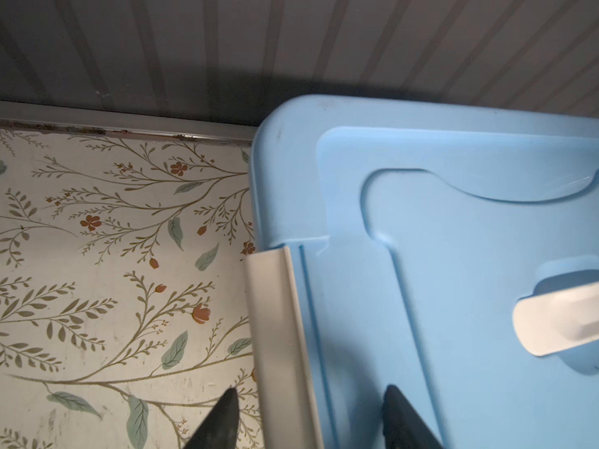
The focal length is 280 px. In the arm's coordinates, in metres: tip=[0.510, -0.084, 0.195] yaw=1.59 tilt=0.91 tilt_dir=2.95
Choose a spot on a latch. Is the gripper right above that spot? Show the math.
Latch: pixel (274, 323)
Going straight down, the gripper lands at: (308, 404)
Offset right in the picture ≈ -0.013 m
Offset up in the picture ≈ 0.024 m
Picture right, in the arm's axes = (cos(yaw), sin(yaw)) = (cos(1.59), sin(1.59)) = (-0.019, 1.000)
Picture up, in the arm's axes = (-sin(yaw), cos(yaw)) = (-1.000, -0.019)
Move = offset right × picture right + offset up × picture up = -0.013 × (-0.019, 1.000) + 0.024 × (-1.000, -0.019) = (-0.024, -0.013) m
Goal = tip + move = (0.510, -0.084) + (-0.024, -0.013) = (0.486, -0.097) m
Length of the move = √((-0.024)² + (-0.013)²) = 0.027 m
Lined up (within 0.02 m)? 0.027 ≥ 0.02, so no
